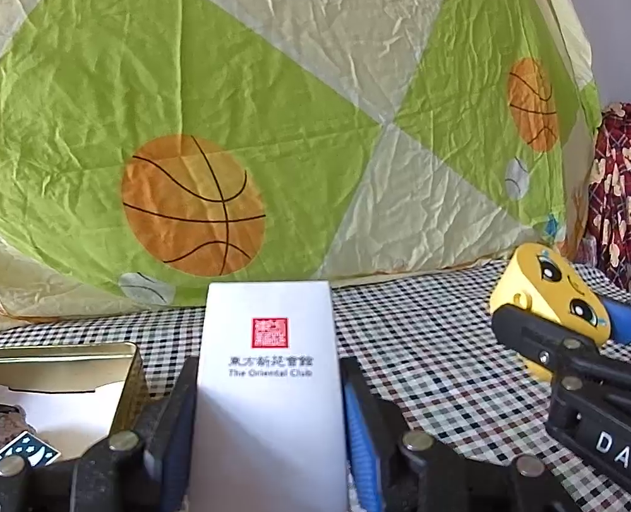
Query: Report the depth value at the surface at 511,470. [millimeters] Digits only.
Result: 67
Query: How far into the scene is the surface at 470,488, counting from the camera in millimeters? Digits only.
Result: 68
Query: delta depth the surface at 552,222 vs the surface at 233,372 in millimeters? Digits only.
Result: 478
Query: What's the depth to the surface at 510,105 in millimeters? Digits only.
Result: 516
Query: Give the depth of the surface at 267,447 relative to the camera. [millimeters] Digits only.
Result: 87
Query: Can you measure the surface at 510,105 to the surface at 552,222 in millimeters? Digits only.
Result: 213
